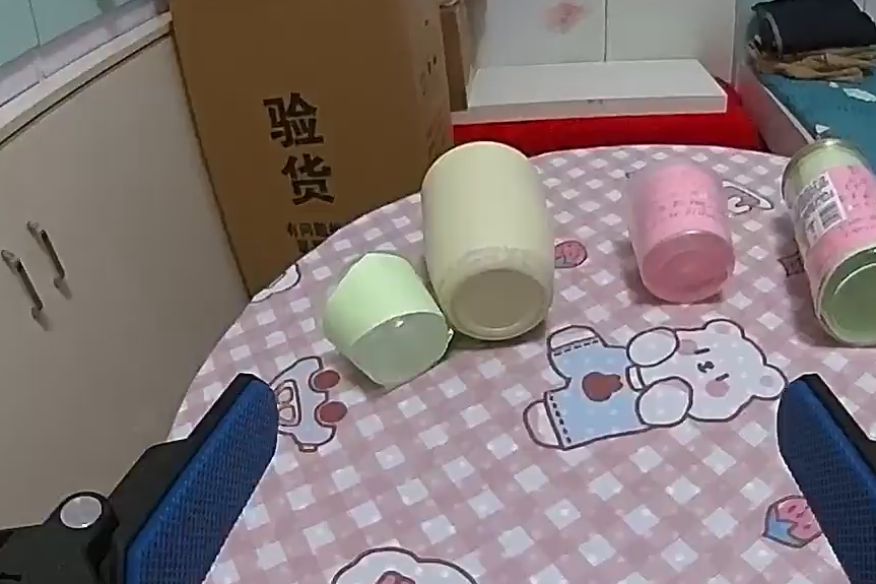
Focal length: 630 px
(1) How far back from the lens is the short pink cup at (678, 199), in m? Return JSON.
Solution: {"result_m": 0.361}
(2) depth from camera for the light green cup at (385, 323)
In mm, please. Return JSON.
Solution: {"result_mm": 298}
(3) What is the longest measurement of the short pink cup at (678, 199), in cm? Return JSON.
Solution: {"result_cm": 8.8}
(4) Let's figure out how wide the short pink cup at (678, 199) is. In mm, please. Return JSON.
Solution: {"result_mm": 56}
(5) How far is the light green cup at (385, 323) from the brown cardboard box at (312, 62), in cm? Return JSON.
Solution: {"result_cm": 83.1}
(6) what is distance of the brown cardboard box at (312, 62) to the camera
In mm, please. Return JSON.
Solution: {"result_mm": 1009}
